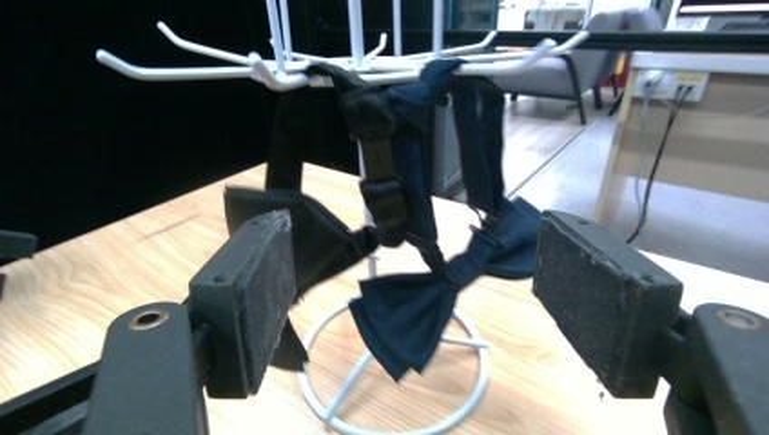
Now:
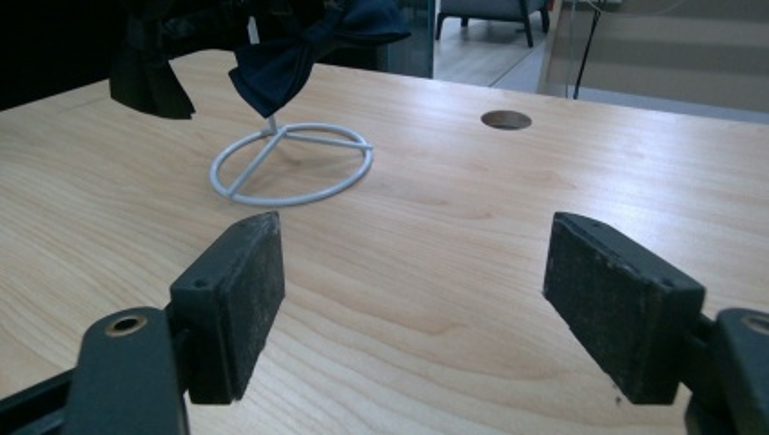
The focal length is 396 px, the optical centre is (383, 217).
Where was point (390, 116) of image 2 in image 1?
[495, 283]
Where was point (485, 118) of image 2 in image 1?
hidden
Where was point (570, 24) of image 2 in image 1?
[641, 119]
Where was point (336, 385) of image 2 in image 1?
out of view
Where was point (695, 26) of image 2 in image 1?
out of view
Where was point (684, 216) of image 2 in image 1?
out of view
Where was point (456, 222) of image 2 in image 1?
out of view
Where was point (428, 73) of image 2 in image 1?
hidden
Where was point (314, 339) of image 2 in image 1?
out of view
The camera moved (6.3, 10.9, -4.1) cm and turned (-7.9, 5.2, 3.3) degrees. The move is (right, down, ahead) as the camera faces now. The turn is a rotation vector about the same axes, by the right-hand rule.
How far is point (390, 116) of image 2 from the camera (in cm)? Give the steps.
Match in image 1: (495, 283)
Lens distortion: small
Without the rotation = (495, 283) rotated by (7.9, -5.2, -3.3) degrees = (458, 222)
Shift in y = 222 - 116 = 106 px
Pixels from centre = 222 - 217 = 5 px
Depth = (focal length × move down - pixels from centre × move ahead) / shift = (396 × 10.9 - 5 × (-4.1)) / 106 = (4316.4 - (-20.5)) / 106 = 4336.9 / 106 = 40.9 cm
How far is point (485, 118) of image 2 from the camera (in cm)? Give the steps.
Match in image 1: hidden, so can't triangulate
Estimated depth ≈ 39.7 cm
